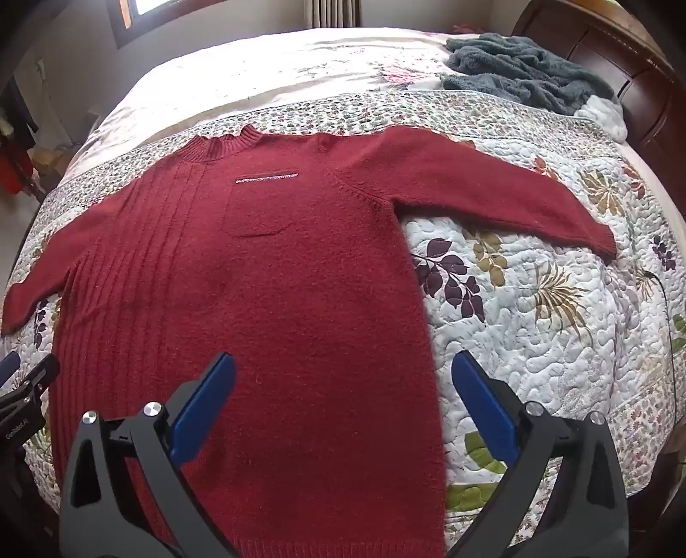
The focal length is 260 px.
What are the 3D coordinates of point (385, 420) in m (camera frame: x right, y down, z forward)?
(0.033, 0.107, 0.182)

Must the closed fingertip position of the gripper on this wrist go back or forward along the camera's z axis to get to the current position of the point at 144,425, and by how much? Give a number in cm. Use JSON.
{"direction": "back", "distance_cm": 7.4}

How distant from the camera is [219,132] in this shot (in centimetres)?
39.9

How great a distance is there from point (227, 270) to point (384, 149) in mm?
242

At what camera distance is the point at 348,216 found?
0.901 ft

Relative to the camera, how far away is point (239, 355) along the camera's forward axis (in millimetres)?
208

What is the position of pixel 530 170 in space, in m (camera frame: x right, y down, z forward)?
(0.292, -0.174, 0.306)

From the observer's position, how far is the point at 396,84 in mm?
441

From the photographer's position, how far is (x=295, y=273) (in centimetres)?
24.6

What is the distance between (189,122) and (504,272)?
0.65 m

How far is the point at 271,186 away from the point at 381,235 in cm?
15.4

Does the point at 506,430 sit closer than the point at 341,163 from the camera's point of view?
Yes

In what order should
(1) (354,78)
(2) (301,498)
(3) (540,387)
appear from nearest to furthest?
(2) (301,498), (3) (540,387), (1) (354,78)

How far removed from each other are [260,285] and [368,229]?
121mm

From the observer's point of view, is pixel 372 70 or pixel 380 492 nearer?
pixel 380 492

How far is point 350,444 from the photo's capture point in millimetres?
175

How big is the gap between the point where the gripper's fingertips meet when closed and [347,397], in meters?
0.08

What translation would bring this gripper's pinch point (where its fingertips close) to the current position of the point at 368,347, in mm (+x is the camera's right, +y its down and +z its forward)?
(20, 17, 82)

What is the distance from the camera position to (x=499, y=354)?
0.682ft

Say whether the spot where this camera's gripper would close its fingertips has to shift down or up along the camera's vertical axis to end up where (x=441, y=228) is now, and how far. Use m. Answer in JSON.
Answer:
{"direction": "up", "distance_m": 0.092}

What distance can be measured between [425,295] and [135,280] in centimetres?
31.6

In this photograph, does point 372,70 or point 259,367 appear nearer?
point 259,367

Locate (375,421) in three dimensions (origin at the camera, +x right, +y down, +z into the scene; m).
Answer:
(0.025, 0.107, 0.183)

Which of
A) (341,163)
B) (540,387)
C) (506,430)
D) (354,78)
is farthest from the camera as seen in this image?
(354,78)

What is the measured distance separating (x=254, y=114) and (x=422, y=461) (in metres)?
0.59

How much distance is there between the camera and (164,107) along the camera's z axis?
20.47 inches

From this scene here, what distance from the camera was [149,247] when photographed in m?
0.26
